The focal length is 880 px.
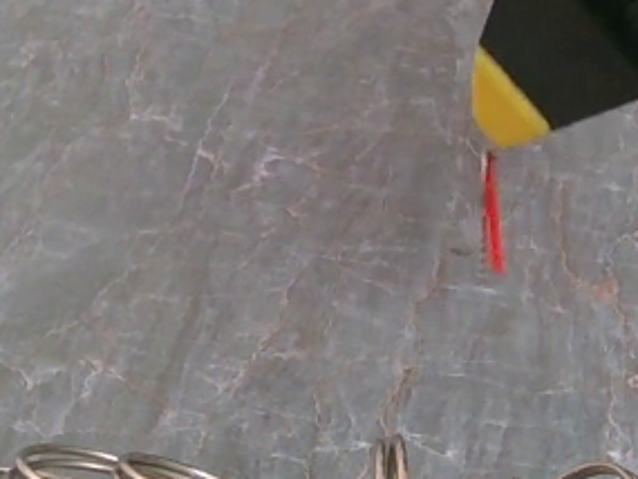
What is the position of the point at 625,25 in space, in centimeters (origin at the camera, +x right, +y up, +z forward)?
(8.4, 5.9, 23.7)

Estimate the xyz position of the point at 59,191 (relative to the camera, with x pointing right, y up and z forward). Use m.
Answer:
(-0.116, 0.022, 0.404)

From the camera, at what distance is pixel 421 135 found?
42.9 centimetres

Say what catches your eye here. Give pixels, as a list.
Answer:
- red key [493, 213]

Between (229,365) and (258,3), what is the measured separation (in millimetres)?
251

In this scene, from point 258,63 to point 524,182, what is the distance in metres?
0.156

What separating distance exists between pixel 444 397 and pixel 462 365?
0.65 inches

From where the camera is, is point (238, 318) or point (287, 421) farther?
point (238, 318)

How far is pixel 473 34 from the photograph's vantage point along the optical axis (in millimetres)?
489

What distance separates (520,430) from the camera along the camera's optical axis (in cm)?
31.6

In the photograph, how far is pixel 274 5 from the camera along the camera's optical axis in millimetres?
508

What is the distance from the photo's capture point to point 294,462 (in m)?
0.309

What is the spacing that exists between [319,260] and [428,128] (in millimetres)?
103

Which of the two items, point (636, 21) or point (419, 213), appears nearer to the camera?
point (636, 21)

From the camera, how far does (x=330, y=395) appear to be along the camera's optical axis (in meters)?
0.328

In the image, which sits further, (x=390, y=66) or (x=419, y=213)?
(x=390, y=66)

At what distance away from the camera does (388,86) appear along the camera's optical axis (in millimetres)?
456

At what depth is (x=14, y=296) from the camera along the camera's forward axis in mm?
362
